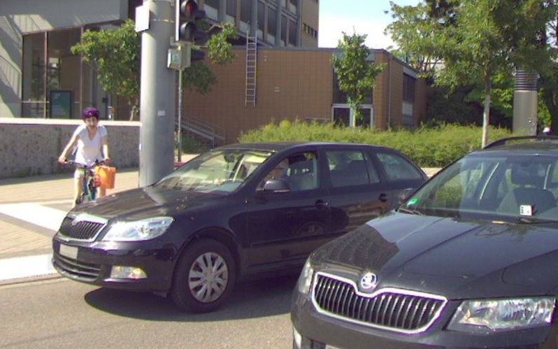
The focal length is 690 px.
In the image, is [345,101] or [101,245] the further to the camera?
[345,101]

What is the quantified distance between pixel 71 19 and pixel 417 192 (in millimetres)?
30688

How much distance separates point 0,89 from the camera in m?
34.2

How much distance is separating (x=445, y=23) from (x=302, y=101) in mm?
19122

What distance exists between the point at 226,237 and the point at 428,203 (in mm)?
2144

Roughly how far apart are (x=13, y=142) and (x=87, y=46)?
13635mm

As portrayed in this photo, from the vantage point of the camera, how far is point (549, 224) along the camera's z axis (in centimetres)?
397

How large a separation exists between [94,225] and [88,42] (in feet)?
81.3

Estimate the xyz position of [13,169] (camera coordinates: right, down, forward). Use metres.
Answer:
(-6.29, -0.12, 16.22)

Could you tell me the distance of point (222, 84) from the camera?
35.1 meters

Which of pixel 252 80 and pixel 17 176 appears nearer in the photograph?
pixel 17 176

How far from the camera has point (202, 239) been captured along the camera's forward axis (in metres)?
5.96

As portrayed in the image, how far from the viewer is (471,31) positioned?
1521 cm

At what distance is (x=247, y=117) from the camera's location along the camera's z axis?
35038 millimetres

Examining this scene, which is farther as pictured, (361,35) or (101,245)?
(361,35)

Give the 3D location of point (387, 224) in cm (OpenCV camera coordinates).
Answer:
(68, 30, 440)

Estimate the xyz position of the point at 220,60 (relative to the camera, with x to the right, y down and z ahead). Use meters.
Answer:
(-2.64, -4.95, 30.92)

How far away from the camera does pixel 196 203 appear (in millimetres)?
6021

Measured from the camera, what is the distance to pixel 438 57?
14.6 metres

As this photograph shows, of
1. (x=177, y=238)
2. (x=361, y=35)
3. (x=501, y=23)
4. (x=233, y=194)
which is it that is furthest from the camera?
(x=361, y=35)

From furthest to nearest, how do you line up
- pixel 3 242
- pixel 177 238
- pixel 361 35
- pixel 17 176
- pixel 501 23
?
pixel 361 35 → pixel 17 176 → pixel 501 23 → pixel 3 242 → pixel 177 238

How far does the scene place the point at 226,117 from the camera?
35.2m

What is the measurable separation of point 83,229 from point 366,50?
23384mm
